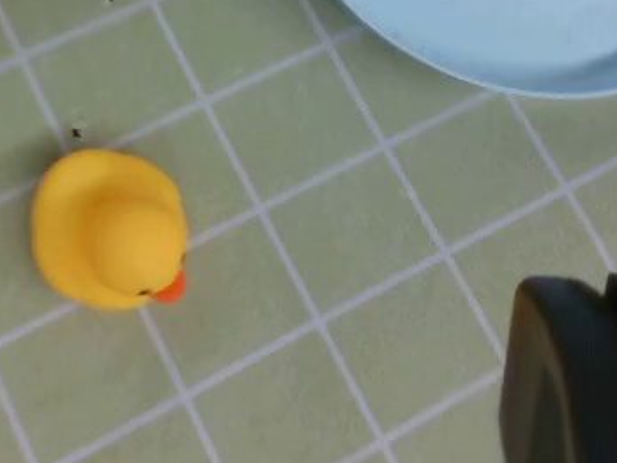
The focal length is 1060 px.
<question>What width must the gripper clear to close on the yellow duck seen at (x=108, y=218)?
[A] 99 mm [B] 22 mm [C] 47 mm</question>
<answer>C</answer>
